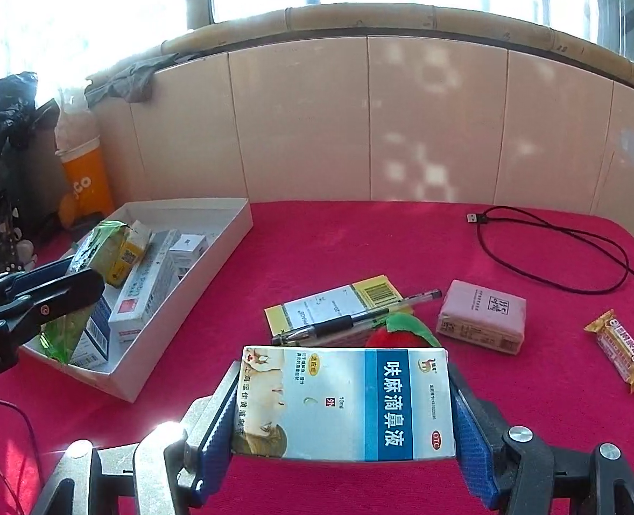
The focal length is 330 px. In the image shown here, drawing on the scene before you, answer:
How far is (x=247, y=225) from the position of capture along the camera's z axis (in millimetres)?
444

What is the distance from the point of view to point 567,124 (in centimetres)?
36.9

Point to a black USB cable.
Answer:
(553, 231)

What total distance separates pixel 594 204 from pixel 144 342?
66.8cm

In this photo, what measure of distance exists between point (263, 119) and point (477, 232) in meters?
0.34

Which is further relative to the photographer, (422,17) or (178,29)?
(178,29)

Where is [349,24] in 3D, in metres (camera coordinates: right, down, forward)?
(0.039, -0.343, 0.398)

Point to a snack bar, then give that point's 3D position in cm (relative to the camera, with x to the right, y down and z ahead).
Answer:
[619,356], at (26.2, 7.9, 18.8)

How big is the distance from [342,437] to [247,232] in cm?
38.7

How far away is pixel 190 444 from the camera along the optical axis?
0.07 metres

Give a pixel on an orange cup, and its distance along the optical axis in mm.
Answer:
(84, 184), 465 mm

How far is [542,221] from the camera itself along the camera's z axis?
16.02 inches

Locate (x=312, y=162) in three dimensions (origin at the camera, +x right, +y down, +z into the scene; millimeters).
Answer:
(-7, -143, 487)

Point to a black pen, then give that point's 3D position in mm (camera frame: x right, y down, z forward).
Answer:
[358, 318], at (33, 48, 256)

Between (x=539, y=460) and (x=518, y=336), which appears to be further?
(x=518, y=336)

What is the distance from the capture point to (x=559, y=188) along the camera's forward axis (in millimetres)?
424

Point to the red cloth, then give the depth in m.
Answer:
(571, 402), 0.181 m

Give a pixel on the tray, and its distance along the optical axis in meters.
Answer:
(240,216), 0.417 meters

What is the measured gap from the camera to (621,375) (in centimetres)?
18.3

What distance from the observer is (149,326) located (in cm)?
25.9

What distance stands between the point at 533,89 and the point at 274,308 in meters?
0.46

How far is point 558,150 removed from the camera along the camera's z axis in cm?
39.5

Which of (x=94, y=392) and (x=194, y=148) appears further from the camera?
(x=194, y=148)
